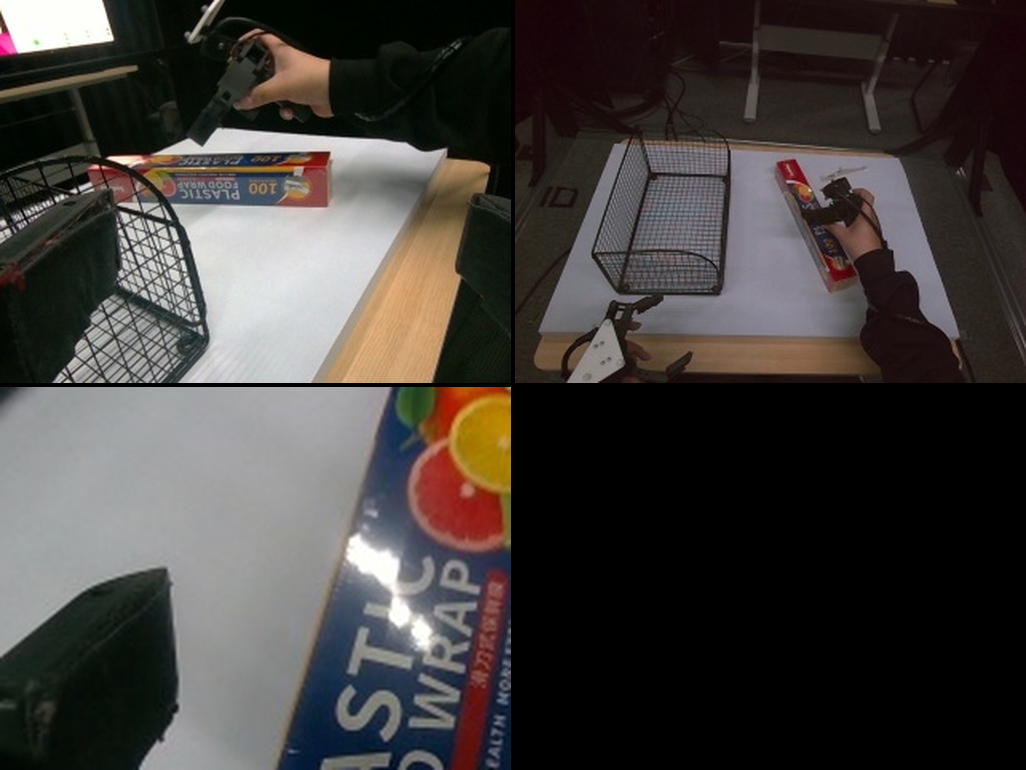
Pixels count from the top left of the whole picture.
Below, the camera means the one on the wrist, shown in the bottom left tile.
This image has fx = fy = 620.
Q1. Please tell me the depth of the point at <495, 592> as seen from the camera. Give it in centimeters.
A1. The estimated depth of the point at <495, 592> from the camera is 13.8 cm.

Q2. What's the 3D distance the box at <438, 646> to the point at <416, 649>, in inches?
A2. The segment joining the box at <438, 646> and the point at <416, 649> has a length of 0.2 in.

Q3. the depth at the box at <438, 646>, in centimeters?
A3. From the viewpoint of this photo, the box at <438, 646> is 13.5 cm away.

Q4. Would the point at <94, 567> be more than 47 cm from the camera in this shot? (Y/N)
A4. N.

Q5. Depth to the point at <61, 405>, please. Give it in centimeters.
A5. The point at <61, 405> appears at a camera distance of 25.0 cm.

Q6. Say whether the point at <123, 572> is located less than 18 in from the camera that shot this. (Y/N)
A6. Y.

